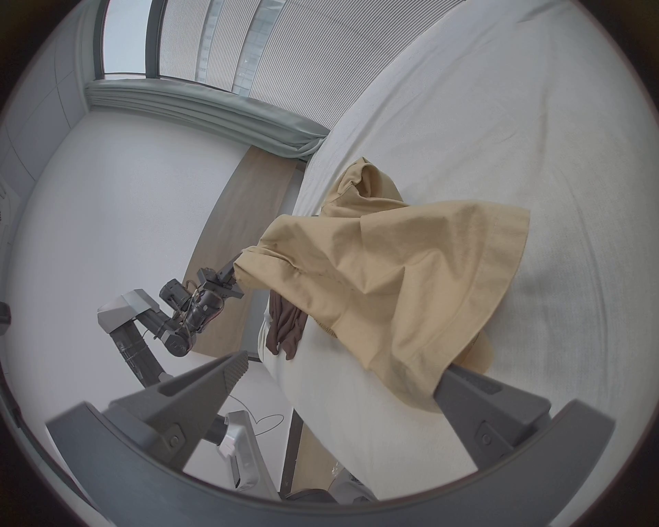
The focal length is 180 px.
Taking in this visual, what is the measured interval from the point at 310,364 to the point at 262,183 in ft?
3.82

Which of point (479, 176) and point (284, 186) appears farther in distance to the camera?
point (284, 186)

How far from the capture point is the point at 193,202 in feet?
2.95

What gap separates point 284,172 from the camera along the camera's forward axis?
3.955 feet

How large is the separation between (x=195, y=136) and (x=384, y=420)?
178.4cm

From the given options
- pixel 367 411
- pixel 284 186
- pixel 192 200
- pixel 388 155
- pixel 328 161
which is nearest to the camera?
pixel 367 411

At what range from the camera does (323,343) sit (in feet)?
1.14

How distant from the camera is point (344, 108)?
965 mm

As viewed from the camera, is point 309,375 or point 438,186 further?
point 309,375

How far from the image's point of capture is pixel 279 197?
1151mm

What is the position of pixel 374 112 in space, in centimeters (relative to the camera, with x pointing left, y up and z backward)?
(-15.2, 51.4, -47.9)

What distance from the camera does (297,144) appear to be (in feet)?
3.71

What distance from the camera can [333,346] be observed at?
0.32 meters

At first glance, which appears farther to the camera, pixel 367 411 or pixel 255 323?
pixel 255 323

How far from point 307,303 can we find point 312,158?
4.205ft

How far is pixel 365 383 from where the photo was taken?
0.22 meters

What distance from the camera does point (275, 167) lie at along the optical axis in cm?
118.5

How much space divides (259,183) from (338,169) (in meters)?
0.76

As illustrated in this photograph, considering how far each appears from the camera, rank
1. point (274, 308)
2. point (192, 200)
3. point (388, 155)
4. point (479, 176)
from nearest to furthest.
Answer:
point (479, 176) < point (388, 155) < point (274, 308) < point (192, 200)

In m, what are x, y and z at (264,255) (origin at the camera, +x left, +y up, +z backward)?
(0.109, 0.014, -0.290)

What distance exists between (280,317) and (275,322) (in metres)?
0.03

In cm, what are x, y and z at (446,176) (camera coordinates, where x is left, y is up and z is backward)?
(-15.9, 11.9, -20.0)

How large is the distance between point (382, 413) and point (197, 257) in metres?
1.07
